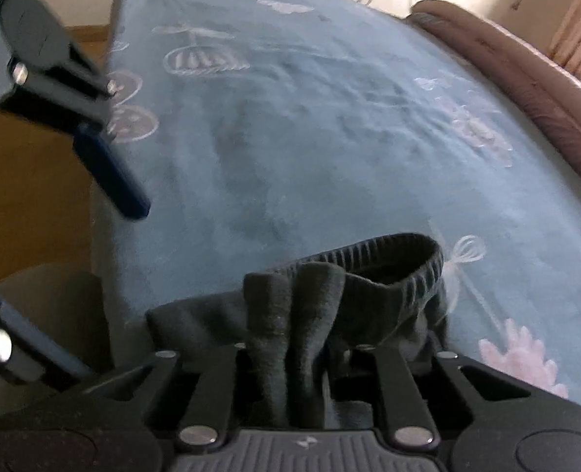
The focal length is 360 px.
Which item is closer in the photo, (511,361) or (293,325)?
(293,325)

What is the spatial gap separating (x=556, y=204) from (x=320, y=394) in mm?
606

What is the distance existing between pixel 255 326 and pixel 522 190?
1.708 ft

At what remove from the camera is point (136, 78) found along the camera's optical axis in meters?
0.34

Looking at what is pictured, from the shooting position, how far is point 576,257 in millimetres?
418

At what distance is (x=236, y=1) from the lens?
1.943ft

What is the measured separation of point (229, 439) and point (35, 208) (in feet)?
3.03

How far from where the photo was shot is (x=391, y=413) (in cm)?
6.3

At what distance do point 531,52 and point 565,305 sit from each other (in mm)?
931

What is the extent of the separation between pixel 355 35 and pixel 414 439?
75.2 cm

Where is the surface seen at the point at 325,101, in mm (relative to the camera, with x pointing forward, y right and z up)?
(410, 40, 160)

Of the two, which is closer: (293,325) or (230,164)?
(293,325)

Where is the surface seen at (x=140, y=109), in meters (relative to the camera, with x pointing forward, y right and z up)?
(0.302, -0.139, 0.116)

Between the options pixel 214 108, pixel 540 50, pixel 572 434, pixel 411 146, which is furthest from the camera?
pixel 540 50

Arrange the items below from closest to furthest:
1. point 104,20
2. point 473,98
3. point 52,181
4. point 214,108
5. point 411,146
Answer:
point 214,108 → point 411,146 → point 473,98 → point 52,181 → point 104,20

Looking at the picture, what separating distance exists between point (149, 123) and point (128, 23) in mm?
260

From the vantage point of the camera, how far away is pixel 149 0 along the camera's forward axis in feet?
1.63

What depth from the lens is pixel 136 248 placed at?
21.5 centimetres

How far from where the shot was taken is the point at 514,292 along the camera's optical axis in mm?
309

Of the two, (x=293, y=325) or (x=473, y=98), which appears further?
(x=473, y=98)

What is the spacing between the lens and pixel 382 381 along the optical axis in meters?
0.08

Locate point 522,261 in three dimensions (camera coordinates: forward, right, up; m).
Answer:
(0.348, 0.257, -0.027)

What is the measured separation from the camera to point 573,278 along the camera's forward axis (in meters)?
0.38
